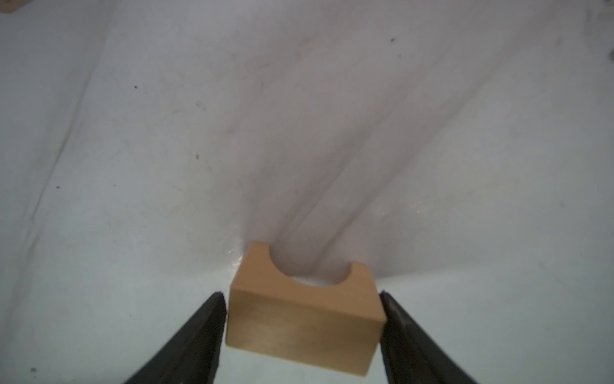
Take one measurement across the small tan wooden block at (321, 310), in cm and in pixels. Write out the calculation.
Actual span ≈ 5.8 cm
Opposite edges: (230, 291), (384, 324)
Span in the image = √((384 − 230)² + (324 − 291)²) = 157 px
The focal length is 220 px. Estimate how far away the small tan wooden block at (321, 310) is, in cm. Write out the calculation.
Depth = focal length × actual span ÷ span in the image = 220 × 5.8 ÷ 157 = 8.1 cm
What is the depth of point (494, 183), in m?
0.089
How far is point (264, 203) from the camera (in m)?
0.100
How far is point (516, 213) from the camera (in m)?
0.091
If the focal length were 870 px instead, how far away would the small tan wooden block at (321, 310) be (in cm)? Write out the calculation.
Depth = focal length × actual span ÷ span in the image = 870 × 5.8 ÷ 157 = 32.1 cm
